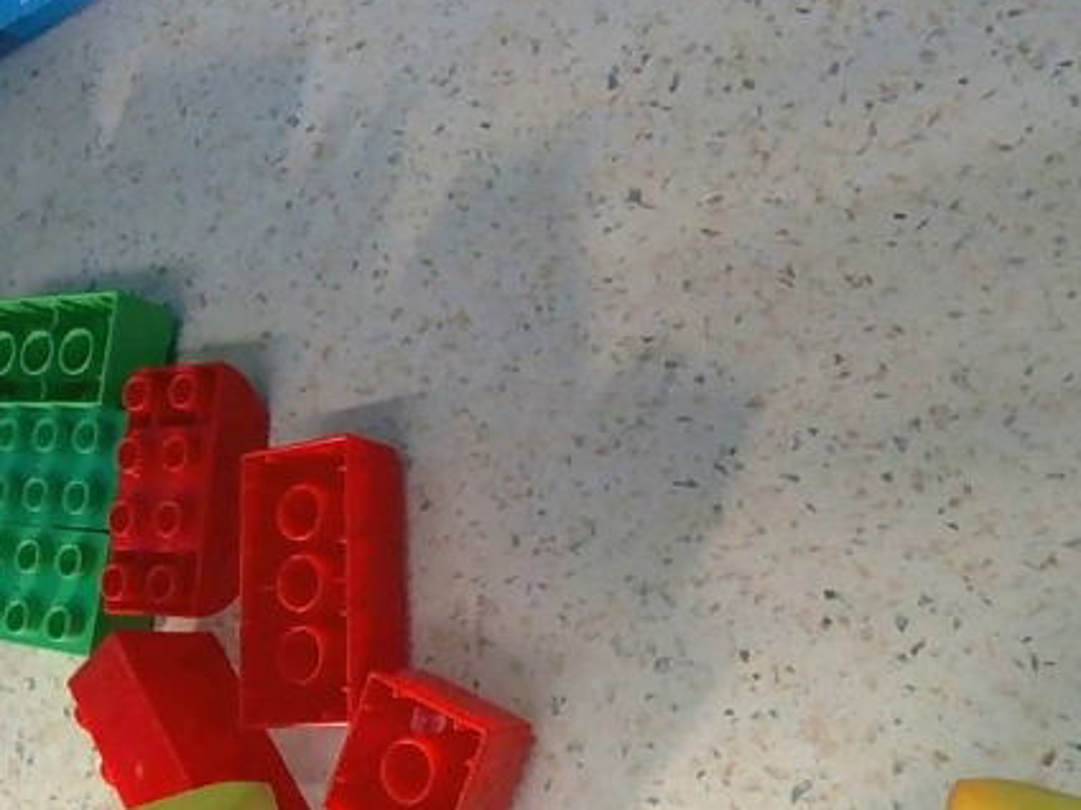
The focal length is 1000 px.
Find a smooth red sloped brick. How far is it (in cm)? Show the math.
Pixel: (429, 765)
Edge pixels: (347, 741), (508, 805)
Apparent size = √((508 − 347)² + (805 − 741)²) = 173 px
Physical size ≈ 3.6 cm
Distance from the camera = focal length × physical size ÷ apparent size = 1000 × 3.6 ÷ 173 = 20.8 cm
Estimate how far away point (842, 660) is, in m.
0.193
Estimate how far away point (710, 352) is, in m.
0.215
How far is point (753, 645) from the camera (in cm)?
20.1
